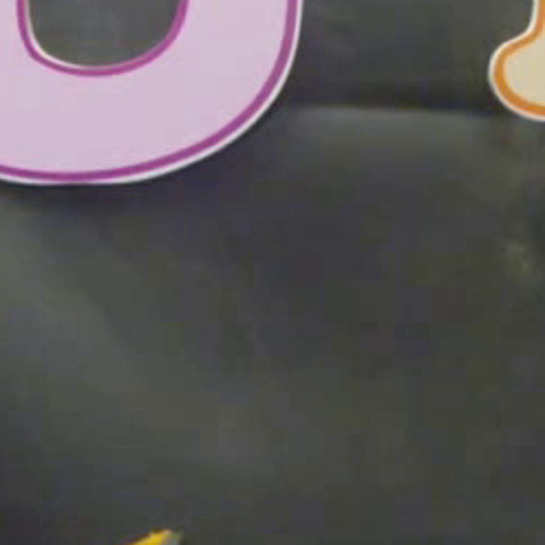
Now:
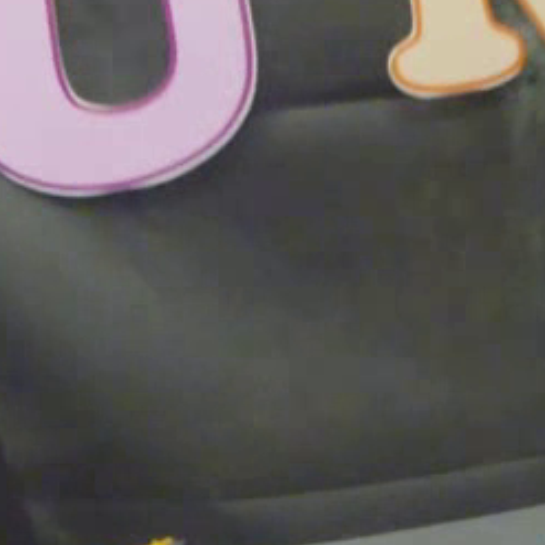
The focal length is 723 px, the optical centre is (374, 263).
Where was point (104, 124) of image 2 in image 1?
[73, 88]
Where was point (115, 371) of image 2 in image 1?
[31, 427]
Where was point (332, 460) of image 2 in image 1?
out of view
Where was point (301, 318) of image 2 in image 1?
[293, 396]
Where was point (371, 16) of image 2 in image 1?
out of view
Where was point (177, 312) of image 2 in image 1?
[124, 363]
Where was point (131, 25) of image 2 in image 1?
out of view
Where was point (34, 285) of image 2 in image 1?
out of view
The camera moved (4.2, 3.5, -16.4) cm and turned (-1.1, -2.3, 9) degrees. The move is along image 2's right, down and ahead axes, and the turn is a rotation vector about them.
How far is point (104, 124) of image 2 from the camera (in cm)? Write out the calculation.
Match in image 1: (73, 88)
Lens distortion: too large to triangulate
Depth ~ 54.4 cm
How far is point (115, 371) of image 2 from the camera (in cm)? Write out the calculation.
Match in image 1: (31, 427)
Lens distortion: too large to triangulate
Depth ~ 57.5 cm
